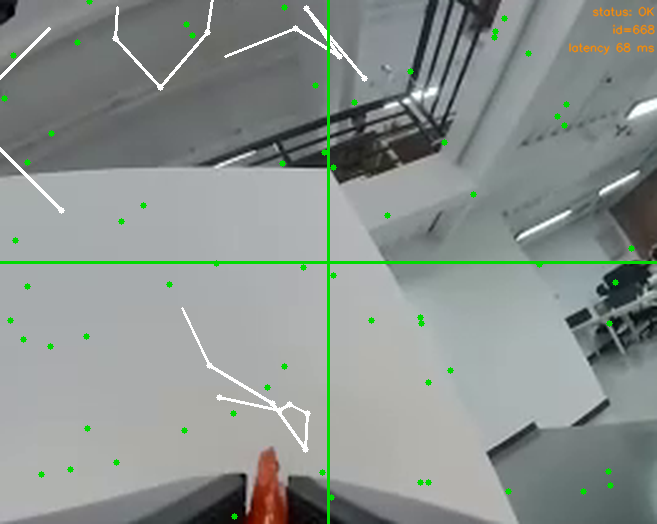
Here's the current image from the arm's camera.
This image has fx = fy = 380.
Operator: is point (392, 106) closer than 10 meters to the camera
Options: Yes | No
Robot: Yes
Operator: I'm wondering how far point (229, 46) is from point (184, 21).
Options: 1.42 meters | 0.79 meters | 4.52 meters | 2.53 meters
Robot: 0.79 meters
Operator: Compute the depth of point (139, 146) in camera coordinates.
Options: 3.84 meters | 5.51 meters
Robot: 5.51 meters
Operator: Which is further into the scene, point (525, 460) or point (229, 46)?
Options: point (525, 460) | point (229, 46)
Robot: point (229, 46)
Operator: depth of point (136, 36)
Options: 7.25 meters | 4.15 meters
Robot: 4.15 meters
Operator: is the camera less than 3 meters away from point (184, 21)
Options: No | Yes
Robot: No
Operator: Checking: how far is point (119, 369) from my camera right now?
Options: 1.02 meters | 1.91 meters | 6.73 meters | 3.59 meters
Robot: 1.02 meters
